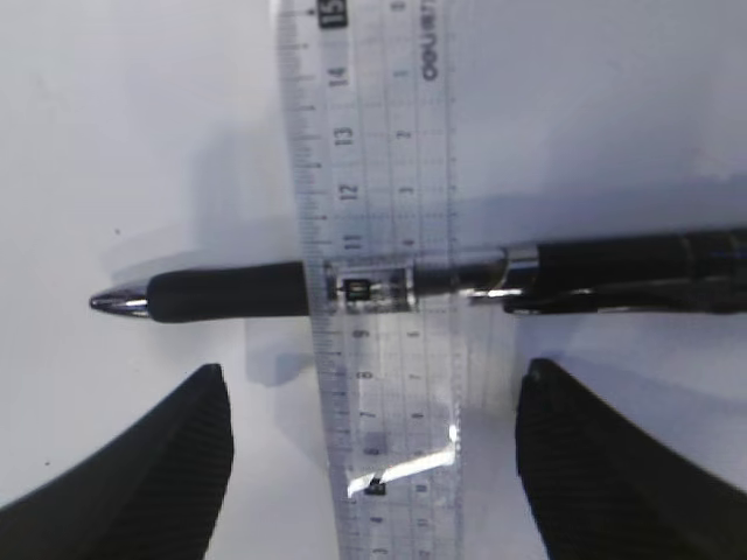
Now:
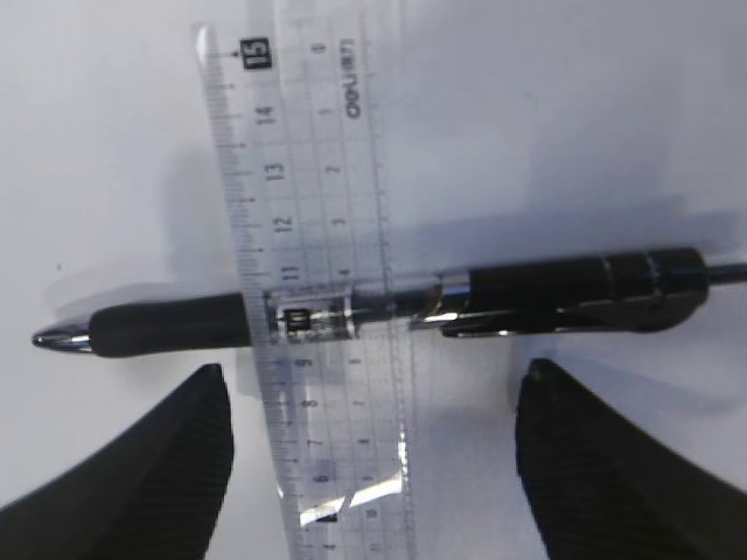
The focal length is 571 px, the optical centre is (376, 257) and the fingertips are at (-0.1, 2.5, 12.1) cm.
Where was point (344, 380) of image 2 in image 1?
[401, 353]
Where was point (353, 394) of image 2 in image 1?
[409, 368]
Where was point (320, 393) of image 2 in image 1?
[376, 365]
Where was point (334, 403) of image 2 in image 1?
[389, 375]
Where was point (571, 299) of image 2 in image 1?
[644, 277]
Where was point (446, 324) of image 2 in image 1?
[510, 300]
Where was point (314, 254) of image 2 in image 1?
[379, 224]
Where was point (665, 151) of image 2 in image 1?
out of view
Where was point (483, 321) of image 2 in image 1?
[550, 298]
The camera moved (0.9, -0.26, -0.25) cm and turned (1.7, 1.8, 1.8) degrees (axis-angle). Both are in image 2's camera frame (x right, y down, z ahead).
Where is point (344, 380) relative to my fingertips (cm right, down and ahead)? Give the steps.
In image 1: (401, 353)
Lens distortion: small
With the camera's turn undone = (401, 353) rotated by (-1.7, -1.8, -1.8) degrees = (386, 370)
Shift in x = 386 - 344 = 42 px
Pixels from centre = 386 - 376 = 10 px
Depth = (focal length · move right - pixels from centre · move ahead) / shift = (571 · 0.9 - 10 · (-0.25)) / 42 = (513.9 - (-2.5)) / 42 = 516.4 / 42 = 12.3 cm
Right of the camera = (x - centre x) · depth / focal length = (344 - 376) · 12.3 / 571 = -0.7 cm
Down from the camera = (y - centre y) · depth / focal length = (380 - 257) · 12.3 / 571 = 2.6 cm
From the fingertips = (right, down, depth) - fingertips = (-0.7, 2.6, 12.3) - (-0.1, 2.5, 12.1) = (-0.6, 0.1, 0.2) cm
Would closing now pinch that exact spot? yes
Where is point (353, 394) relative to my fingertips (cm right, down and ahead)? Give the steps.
In image 1: (409, 368)
Lens distortion: small
With the camera's turn undone = (409, 368) rotated by (-1.7, -1.8, -1.8) degrees = (395, 385)
Shift in x = 395 - 353 = 42 px
Pixels from centre = 395 - 376 = 19 px
Depth = (focal length · move right - pixels from centre · move ahead) / shift = (571 · 0.9 - 19 · (-0.25)) / 42 = (513.9 - (-4.75)) / 42 = 518.65 / 42 = 12.3 cm
Right of the camera = (x - centre x) · depth / focal length = (353 - 376) · 12.3 / 571 = -0.5 cm
Down from the camera = (y - centre y) · depth / focal length = (394 - 257) · 12.3 / 571 = 3.0 cm
From the fingertips = (right, down, depth) - fingertips = (-0.5, 3.0, 12.3) - (-0.1, 2.5, 12.1) = (-0.4, 0.5, 0.2) cm
Would closing now pinch that exact spot? yes
